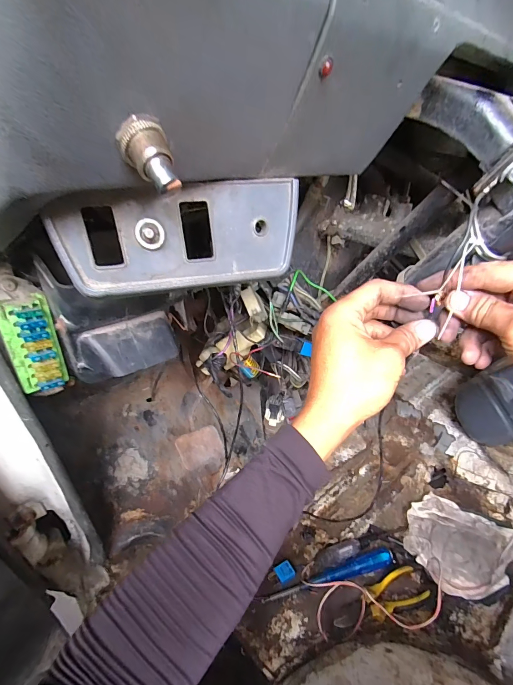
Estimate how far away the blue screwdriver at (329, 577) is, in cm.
48.0
